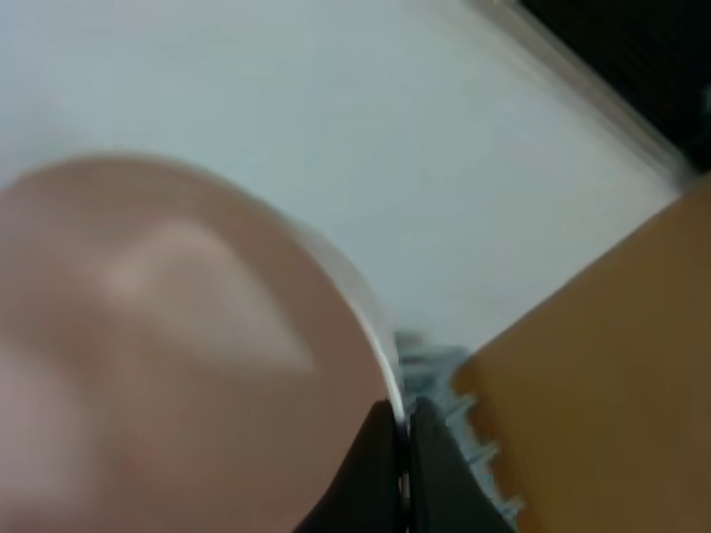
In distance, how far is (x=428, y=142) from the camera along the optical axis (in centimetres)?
36.6

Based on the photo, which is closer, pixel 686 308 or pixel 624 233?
pixel 686 308

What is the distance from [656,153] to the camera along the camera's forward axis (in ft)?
1.552

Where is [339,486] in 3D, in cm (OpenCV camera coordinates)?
(-0.2, 2.9, 6.3)

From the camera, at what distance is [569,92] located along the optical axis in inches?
15.22

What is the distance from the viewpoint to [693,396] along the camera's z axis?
47.2cm

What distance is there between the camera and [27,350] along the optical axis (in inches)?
5.27

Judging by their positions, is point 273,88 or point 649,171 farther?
point 649,171

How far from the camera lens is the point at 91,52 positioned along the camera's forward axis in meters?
0.261

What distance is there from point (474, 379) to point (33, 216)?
603mm

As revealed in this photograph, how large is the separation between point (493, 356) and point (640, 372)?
0.184 meters

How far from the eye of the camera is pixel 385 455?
7.0cm

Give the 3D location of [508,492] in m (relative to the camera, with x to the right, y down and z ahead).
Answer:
(0.191, 0.281, 0.582)

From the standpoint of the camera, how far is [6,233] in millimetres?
124

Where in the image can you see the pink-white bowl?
(119,341)

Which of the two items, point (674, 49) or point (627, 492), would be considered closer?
point (674, 49)

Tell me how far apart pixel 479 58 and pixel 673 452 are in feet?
1.456

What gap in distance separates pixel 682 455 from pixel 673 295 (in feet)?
0.553
